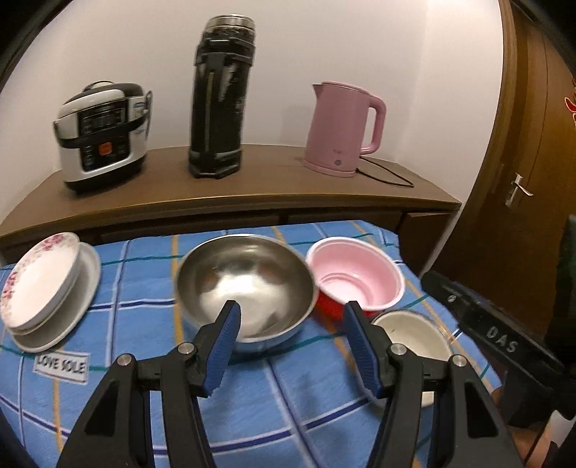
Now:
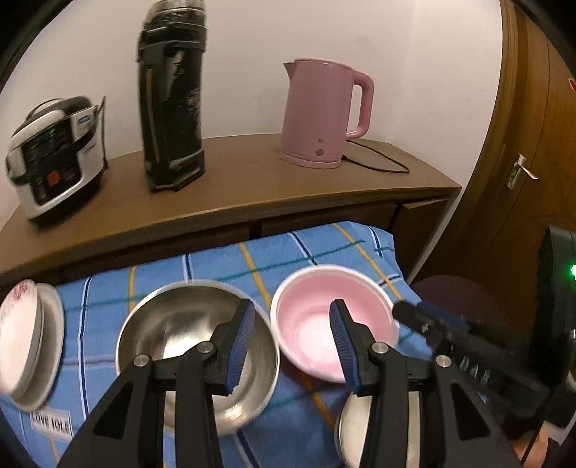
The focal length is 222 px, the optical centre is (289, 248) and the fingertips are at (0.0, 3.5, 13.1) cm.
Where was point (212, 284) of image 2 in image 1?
[262, 237]
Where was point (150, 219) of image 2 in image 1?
[195, 195]
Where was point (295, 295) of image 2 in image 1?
[323, 258]
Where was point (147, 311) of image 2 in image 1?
[201, 254]
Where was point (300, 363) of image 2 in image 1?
[332, 294]
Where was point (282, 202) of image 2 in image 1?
[308, 196]
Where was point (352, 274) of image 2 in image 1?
[368, 246]
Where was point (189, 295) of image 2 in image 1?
[239, 246]
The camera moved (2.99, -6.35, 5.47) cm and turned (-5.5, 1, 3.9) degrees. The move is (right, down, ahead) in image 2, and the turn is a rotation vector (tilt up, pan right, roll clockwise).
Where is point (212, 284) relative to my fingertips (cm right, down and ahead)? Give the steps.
In image 1: (262, 237)
Lens distortion: small
With the camera's turn undone = (262, 237) rotated by (5.5, -1, -3.9) degrees = (256, 217)
Shift in y = 217 - 284 = -67 px
Pixels from centre = 217 - 248 = -31 px
Depth = (focal length · move down - pixels from centre · move ahead) / shift = (222 · (-6.35) - (-31) · 5.47) / (-67) = (-1409.7 - (-169.57)) / (-67) = -1240.13 / (-67) = 18.5 cm
Right of the camera ≈ -6.8 cm
Down from the camera ≈ 3.2 cm
From the fingertips = (right, down, depth) - fingertips = (-6.8, 3.2, 18.5) - (0.0, 3.5, 13.1) = (-6.8, -0.3, 5.4) cm
Would closing now pinch that exact spot? no
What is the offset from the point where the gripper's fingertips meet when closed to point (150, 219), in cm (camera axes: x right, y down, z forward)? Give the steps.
In image 1: (195, 195)
Lens distortion: noticeable, but triangulation still works here
With the camera's turn undone = (195, 195) rotated by (5.5, -1, -3.9) degrees = (184, 178)
Shift in y = 178 - 219 = -41 px
Pixels from centre = 178 - 248 = -70 px
Depth = (focal length · move down - pixels from centre · move ahead) / shift = (222 · (-6.35) - (-70) · 5.47) / (-41) = (-1409.7 - (-382.9)) / (-41) = -1026.8 / (-41) = 25.0 cm
Right of the camera ≈ -18.5 cm
Down from the camera ≈ -3.9 cm
From the fingertips = (right, down, depth) - fingertips = (-18.5, -3.9, 25.0) - (0.0, 3.5, 13.1) = (-18.5, -7.4, 11.9) cm
Would closing now pinch that exact spot? no
